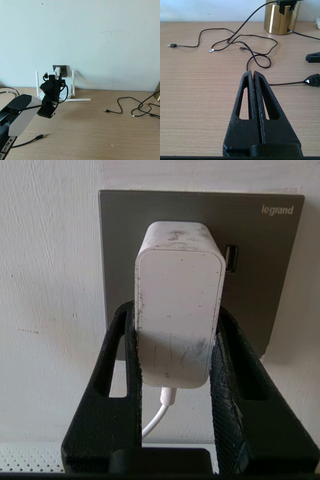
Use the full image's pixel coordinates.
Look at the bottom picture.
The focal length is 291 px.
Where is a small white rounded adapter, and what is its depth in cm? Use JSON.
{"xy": [179, 301], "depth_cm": 10.5}
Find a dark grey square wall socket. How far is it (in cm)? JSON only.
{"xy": [261, 271], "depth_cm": 14.2}
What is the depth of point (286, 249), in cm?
13.7
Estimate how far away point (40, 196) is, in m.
0.146
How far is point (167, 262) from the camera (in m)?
0.099
